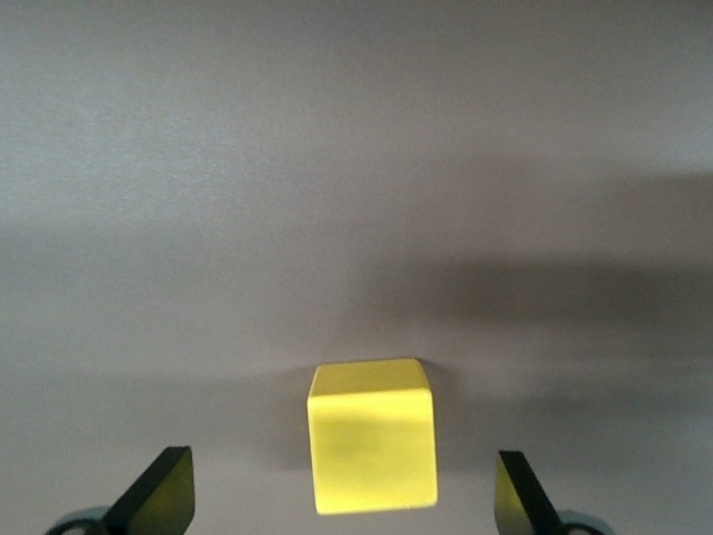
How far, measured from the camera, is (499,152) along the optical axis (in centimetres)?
24.6

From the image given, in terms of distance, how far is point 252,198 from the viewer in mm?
249

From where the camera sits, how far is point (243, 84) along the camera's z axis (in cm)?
24.4

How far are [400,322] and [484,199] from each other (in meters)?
0.072

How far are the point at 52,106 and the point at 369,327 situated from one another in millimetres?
181

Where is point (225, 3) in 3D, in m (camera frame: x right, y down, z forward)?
(-0.060, -0.121, 0.241)

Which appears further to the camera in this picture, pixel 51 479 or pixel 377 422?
pixel 51 479

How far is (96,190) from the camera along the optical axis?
9.80 inches

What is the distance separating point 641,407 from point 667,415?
0.015 m

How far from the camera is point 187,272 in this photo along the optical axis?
252 mm

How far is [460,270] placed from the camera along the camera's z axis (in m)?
0.251

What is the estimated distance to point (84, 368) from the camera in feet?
0.842

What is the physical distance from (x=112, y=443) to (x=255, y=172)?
0.152 m

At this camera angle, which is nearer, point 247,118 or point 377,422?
point 377,422

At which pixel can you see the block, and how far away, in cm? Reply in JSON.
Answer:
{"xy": [371, 434], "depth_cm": 20.6}

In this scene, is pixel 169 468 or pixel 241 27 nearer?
pixel 169 468

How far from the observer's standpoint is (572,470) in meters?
0.260

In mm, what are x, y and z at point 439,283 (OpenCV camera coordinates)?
(41, 8, 252)
